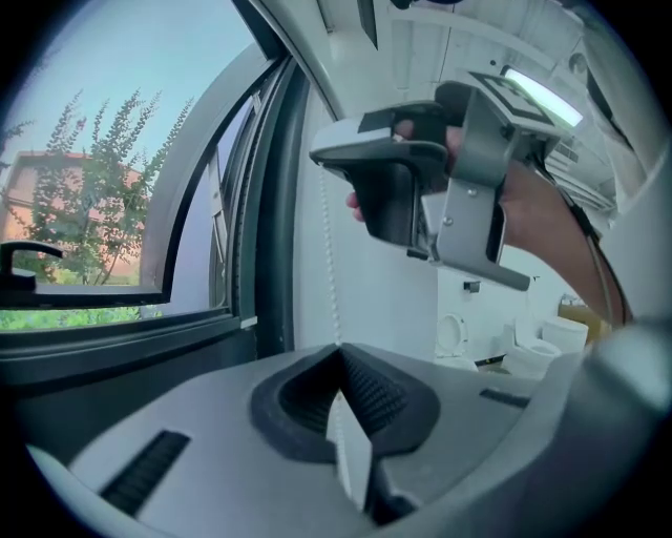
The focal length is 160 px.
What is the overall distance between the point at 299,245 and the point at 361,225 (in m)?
0.11

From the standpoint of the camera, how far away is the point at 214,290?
249mm

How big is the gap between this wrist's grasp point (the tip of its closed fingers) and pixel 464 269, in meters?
0.10

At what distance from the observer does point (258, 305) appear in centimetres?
22.9

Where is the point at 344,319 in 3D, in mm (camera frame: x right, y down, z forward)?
(12, 83, 240)

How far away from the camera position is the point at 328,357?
0.07 metres

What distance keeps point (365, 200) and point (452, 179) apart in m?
0.07

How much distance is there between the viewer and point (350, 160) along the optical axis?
12.2 cm

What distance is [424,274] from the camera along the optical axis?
0.22m

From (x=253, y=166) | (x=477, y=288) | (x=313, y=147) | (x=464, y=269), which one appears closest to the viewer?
(x=464, y=269)

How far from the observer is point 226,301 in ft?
0.62

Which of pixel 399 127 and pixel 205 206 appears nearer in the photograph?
pixel 399 127

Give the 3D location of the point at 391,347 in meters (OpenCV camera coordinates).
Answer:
(0.083, 0.123, 0.220)

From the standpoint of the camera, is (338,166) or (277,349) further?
(277,349)

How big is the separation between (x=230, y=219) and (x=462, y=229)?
0.27m

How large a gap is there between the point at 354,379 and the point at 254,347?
0.22 m

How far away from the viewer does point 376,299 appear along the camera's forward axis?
0.756ft

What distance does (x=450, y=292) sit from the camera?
1585 mm

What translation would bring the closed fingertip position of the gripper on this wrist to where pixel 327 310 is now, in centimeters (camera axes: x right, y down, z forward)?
(-2.4, 1.6, 13.8)

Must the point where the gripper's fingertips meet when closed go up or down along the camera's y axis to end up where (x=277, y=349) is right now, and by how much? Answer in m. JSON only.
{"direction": "down", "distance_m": 0.074}

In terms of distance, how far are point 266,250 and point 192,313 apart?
134mm

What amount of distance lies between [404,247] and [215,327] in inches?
8.45

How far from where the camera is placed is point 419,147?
0.307ft

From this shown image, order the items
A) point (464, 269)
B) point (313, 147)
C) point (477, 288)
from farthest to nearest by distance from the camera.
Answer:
point (477, 288)
point (313, 147)
point (464, 269)

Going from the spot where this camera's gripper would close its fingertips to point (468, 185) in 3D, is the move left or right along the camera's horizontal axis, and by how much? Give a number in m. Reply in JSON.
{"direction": "right", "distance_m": 0.083}

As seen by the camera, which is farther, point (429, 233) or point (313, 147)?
point (313, 147)

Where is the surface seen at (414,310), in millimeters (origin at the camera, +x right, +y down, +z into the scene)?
(114, 64, 216)
